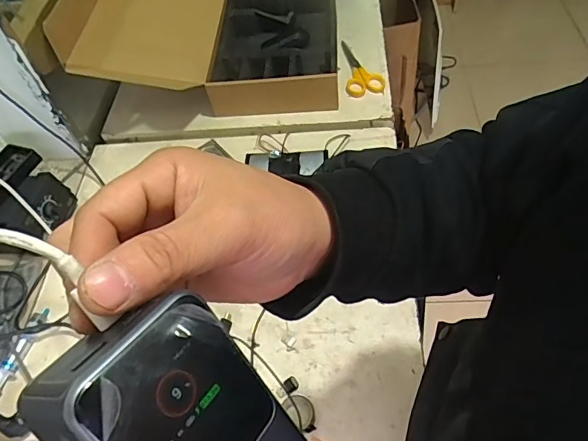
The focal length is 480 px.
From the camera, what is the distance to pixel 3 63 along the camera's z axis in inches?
28.90

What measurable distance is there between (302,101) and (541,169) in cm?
70.6

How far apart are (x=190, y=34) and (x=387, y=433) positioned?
0.773 metres

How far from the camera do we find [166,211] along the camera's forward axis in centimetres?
20.1

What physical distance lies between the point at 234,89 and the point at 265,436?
2.665 feet

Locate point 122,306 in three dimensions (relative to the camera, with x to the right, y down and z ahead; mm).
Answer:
(-56, 28, 161)

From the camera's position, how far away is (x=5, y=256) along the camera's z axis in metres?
0.812

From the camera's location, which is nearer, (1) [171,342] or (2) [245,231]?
(1) [171,342]

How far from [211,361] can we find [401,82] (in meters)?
1.366

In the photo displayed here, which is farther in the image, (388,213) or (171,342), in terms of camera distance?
(388,213)

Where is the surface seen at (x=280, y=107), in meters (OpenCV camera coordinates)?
(-0.027, -0.225, 0.946)

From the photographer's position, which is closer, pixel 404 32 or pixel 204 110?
pixel 204 110

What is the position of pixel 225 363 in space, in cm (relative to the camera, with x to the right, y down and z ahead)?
(-2.3, 4.8, 16.4)

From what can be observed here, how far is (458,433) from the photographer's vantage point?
32.7 cm

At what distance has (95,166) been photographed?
89.7 centimetres

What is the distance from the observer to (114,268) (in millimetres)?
162

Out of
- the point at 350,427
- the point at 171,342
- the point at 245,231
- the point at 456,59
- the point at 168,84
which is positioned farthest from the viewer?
the point at 456,59

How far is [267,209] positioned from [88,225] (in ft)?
0.222

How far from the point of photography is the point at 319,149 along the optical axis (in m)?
0.877

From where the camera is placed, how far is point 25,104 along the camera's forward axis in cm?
79.3

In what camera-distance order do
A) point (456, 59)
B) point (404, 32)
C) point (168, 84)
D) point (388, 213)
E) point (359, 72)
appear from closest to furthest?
point (388, 213) < point (168, 84) < point (359, 72) < point (404, 32) < point (456, 59)

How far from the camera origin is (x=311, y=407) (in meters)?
0.625

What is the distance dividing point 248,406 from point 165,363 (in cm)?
3.5
